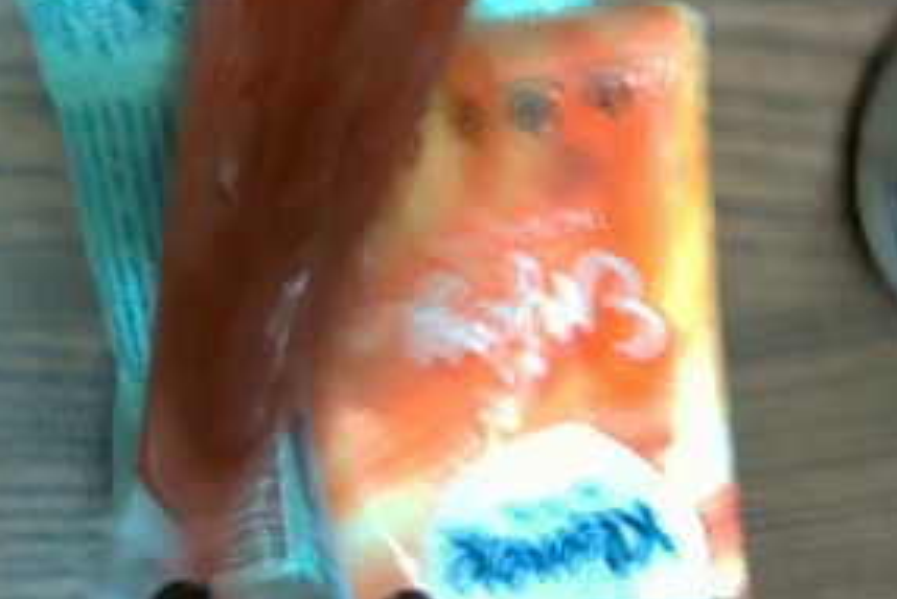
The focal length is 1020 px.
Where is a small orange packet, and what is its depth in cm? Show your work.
Location: (519, 428)
Opposite edges: (327, 343), (717, 312)
Span in pixels = √((717 − 327)² + (343 − 312)²) = 391 px
Real span ≈ 4.8 cm
Depth = focal length × real span / span in pixels = 1020 × 4.8 / 391 = 12.5 cm
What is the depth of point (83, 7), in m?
0.127
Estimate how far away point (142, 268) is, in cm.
13.4
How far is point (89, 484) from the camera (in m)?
0.166
